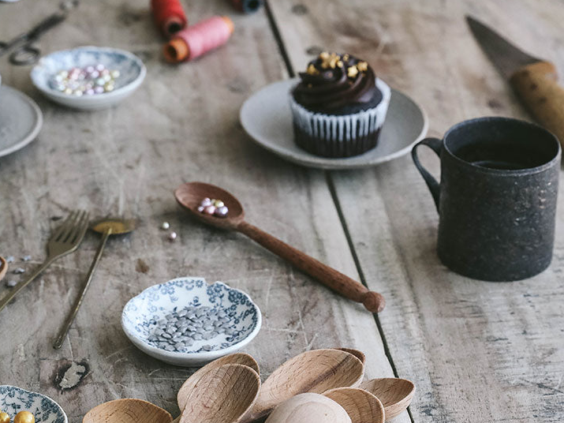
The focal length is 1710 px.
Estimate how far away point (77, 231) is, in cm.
115.5
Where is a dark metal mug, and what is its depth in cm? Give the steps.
Position in the image: (494, 197)
Edge pixels: (490, 117), (499, 280)
Apparent size = sqrt((499 - 490)^2 + (280 - 117)^2) = 163 px
Physical size ≈ 10.5 cm
Distance = focal length * physical size / apparent size = 1710 * 10.5 / 163 = 110.2 cm
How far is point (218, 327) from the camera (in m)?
1.056
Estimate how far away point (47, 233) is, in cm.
116.3
